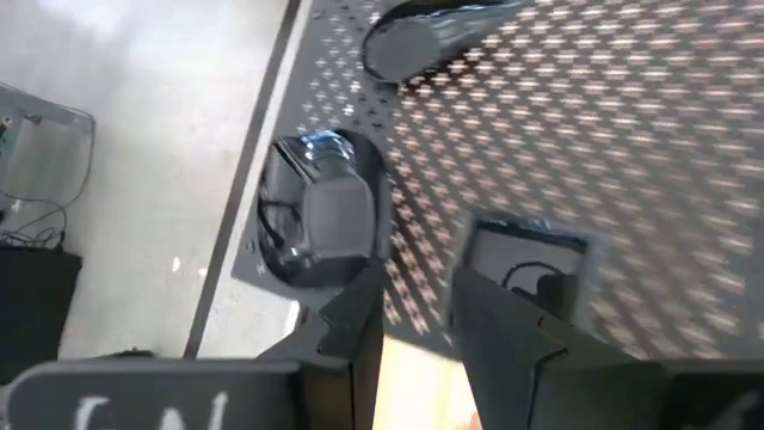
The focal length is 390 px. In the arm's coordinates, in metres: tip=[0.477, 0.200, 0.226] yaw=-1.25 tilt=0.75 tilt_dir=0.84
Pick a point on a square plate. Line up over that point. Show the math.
Square plate: pixel (524, 258)
Where the gripper would land: (480, 304)
Error right in the picture ~ 0.021 m
Error up in the picture ~ 0.019 m
Picture right, in the arm's axes = (cos(yaw), sin(yaw)) = (cos(-1.25), sin(-1.25)) = (0.315, -0.949)
Picture up, in the arm's axes = (-sin(yaw), cos(yaw)) = (0.949, 0.315)
Move = error right * picture right + error up * picture up = 0.021 * (0.315, -0.949) + 0.019 * (0.949, 0.315) = (0.025, -0.014) m
Target = tip + move = (0.477, 0.200) + (0.025, -0.014) = (0.502, 0.186) m
Distance to move = sqrt(0.025**2 + (-0.014)**2) = 0.029 m
Lined up already (within 0.02 m)? 0.029 >= 0.02, so no
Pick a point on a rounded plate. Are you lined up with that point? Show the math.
Rounded plate: pixel (322, 209)
Where the gripper would land: (480, 304)
Error right in the picture ~ -0.071 m
Error up in the picture ~ 0.048 m
Picture right, in the arm's axes = (cos(yaw), sin(yaw)) = (cos(-1.25), sin(-1.25)) = (0.315, -0.949)
Picture up, in the arm's axes = (-sin(yaw), cos(yaw)) = (0.949, 0.315)
Move = error right * picture right + error up * picture up = -0.071 * (0.315, -0.949) + 0.048 * (0.949, 0.315) = (0.023, 0.082) m
Target = tip + move = (0.477, 0.200) + (0.023, 0.082) = (0.500, 0.282) m
Distance to move = sqrt(0.023**2 + 0.082**2) = 0.085 m
Lined up (within 0.02 m)? 0.085 >= 0.02, so no
